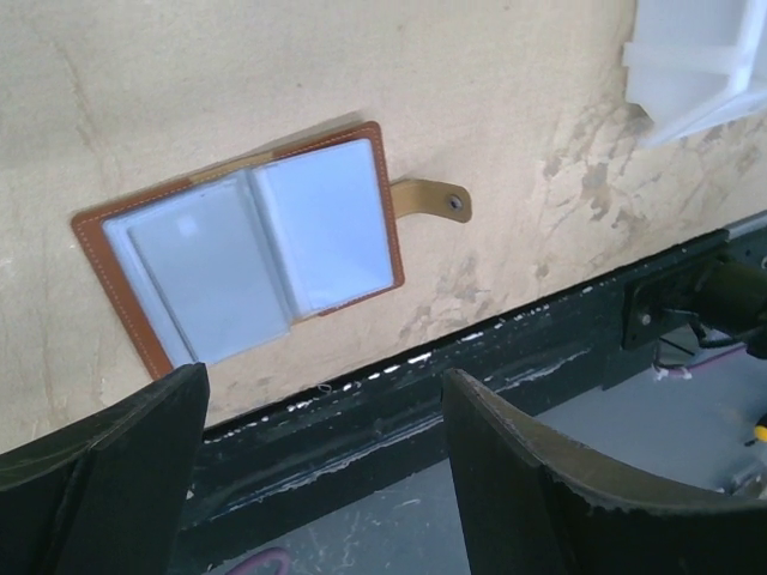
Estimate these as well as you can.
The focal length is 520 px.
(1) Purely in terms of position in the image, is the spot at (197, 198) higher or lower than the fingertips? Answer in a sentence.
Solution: In the image, the spot at (197, 198) appears higher than the fingertips.
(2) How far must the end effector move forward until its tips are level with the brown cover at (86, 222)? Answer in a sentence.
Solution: The approach depth from the fingertips to the brown cover at (86, 222) is about 101 millimetres.
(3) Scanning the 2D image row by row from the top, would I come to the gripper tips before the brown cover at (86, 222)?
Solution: No.
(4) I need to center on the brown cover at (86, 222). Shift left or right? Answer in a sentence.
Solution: Relative to the end effector, the brown cover at (86, 222) falls on the left.
